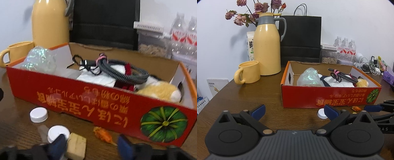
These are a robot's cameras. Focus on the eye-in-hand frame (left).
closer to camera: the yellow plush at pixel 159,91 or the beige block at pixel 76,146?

the beige block

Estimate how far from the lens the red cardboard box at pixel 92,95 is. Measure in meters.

about 0.182 m

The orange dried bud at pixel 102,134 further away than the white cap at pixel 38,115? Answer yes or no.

no

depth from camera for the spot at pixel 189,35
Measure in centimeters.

about 45.7 cm

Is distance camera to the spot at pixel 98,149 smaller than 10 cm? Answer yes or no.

no

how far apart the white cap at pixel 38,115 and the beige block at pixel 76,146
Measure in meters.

about 0.096 m

